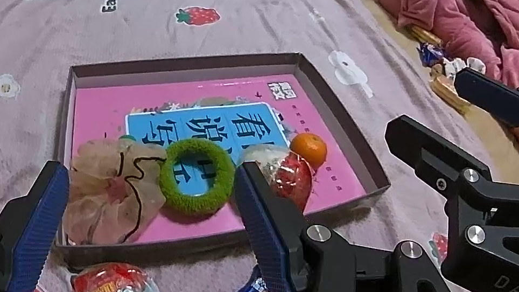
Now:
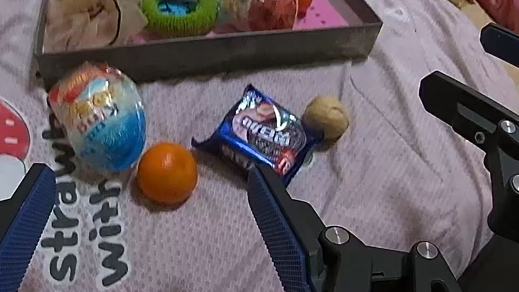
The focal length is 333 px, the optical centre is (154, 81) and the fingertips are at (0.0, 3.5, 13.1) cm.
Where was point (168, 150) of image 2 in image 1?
out of view
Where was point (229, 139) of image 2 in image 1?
out of view
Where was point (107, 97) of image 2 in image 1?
out of view
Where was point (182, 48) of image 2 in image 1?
[200, 241]
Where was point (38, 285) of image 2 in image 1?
out of view
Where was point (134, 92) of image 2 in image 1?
out of view
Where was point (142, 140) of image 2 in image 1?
out of view
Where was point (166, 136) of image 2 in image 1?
out of view
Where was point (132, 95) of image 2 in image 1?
out of view
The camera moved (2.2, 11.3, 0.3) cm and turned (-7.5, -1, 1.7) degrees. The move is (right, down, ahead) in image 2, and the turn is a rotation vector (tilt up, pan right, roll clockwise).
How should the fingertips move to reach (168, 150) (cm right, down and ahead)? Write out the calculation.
In image 1: out of view, so can't triangulate
Estimated depth ~ 19.6 cm
Right of the camera = (x - centre x) * depth / focal length = (168 - 154) * 19.6 / 333 = 0.8 cm
Down from the camera = (y - centre y) * depth / focal length = (150 - 81) * 19.6 / 333 = 4.1 cm
From the fingertips = (right, down, depth) - fingertips = (0.8, 4.1, 19.6) - (0.0, 3.5, 13.1) = (0.8, 0.6, 6.5) cm
Between the fingers? no
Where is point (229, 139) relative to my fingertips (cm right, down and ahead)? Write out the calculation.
In image 1: out of view, so can't triangulate
Estimated depth ~ 20.1 cm
Right of the camera = (x - centre x) * depth / focal length = (229 - 154) * 20.1 / 333 = 4.5 cm
Down from the camera = (y - centre y) * depth / focal length = (139 - 81) * 20.1 / 333 = 3.5 cm
From the fingertips = (right, down, depth) - fingertips = (4.5, 3.5, 20.1) - (0.0, 3.5, 13.1) = (4.5, 0.0, 7.0) cm
Between the fingers? no
